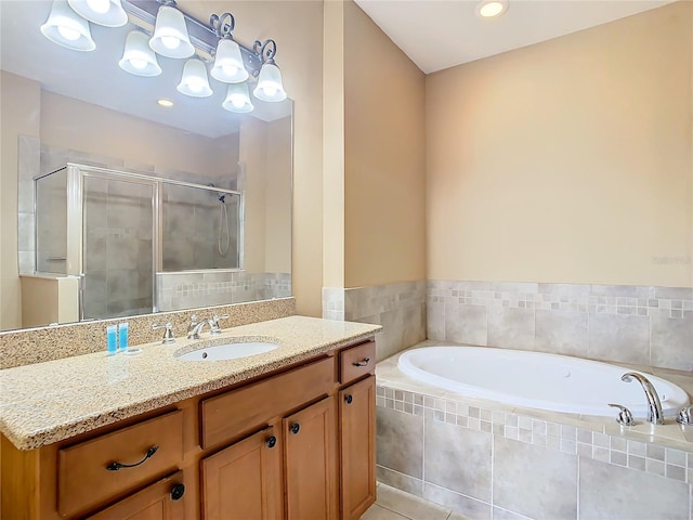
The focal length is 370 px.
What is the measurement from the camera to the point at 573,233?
2.59 m

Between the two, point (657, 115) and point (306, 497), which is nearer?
point (306, 497)

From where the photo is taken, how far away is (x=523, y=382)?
253cm

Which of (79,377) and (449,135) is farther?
(449,135)

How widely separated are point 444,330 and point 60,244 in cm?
262

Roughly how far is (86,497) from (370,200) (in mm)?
2001

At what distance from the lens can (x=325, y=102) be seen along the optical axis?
2248 mm

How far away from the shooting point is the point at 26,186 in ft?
3.81

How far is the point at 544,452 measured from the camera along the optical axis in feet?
5.26

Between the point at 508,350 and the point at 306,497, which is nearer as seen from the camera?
the point at 306,497

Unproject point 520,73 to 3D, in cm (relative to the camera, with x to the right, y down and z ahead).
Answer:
(130, -140, 277)

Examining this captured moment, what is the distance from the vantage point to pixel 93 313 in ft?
4.35

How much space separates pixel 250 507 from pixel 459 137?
285 centimetres

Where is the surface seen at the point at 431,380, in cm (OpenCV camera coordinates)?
(46, 66, 202)

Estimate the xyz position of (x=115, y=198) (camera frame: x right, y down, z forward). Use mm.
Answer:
(-883, -234, 1416)

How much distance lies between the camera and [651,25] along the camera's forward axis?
2350 millimetres

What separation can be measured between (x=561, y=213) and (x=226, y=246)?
2277 millimetres

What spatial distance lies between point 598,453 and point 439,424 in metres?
0.66

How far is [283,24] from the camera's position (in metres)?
2.03

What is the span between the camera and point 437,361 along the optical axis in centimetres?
264

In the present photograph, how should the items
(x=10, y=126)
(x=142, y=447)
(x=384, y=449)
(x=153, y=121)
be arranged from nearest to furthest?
(x=142, y=447), (x=10, y=126), (x=153, y=121), (x=384, y=449)

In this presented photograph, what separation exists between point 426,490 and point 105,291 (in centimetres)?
177

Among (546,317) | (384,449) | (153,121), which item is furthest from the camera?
(546,317)
